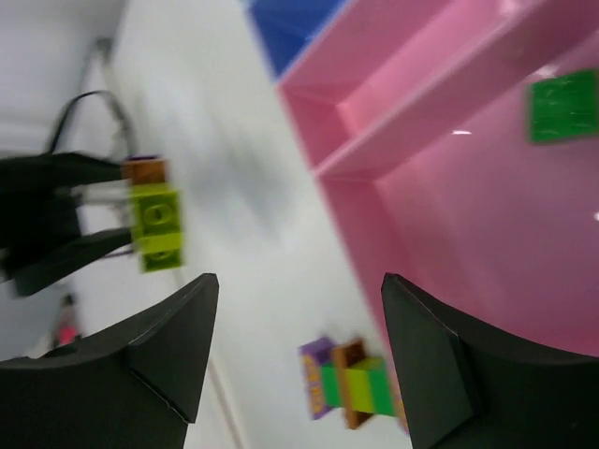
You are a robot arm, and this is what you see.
### On which side should I place a label so it stays clear of the green brick seen at 564,112, right or left?
(A) right
(B) left
(B) left

### From the camera's view, which way, right or left, would the green brick seen at 564,112 need to slide to meet the gripper?
(A) left
(B) right
(A) left

### Cutting the print down the middle and keeping only the left piece, would you still have most of the wider pink bin seen at 406,97?
(A) yes
(B) no
(B) no

